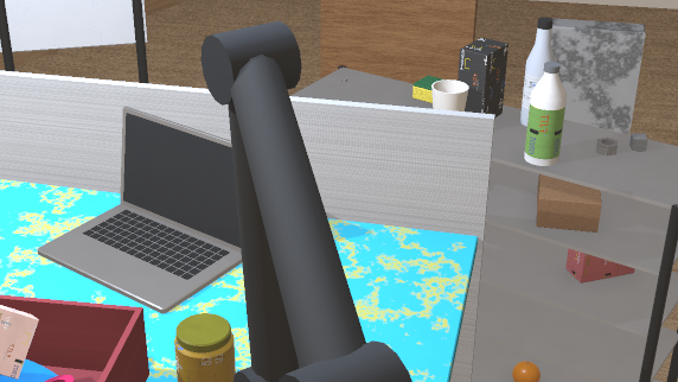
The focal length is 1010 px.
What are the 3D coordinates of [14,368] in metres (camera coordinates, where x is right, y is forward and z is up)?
(-0.438, 1.342, -0.240)

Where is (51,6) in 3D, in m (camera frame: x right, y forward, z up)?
(-0.809, 2.807, 0.520)

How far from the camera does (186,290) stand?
5.509ft

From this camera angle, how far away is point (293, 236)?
908 mm

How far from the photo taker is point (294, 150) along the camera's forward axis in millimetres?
989

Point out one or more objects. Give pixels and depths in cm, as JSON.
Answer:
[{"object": "jar", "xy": [205, 357], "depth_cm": 139.8}]

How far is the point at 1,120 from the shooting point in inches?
78.18

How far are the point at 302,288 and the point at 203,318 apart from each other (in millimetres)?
610

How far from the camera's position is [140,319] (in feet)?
4.70

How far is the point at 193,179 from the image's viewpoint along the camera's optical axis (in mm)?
1812

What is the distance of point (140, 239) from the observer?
1822mm

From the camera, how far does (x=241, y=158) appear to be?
1.15 metres

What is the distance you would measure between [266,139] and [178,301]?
2.375 ft
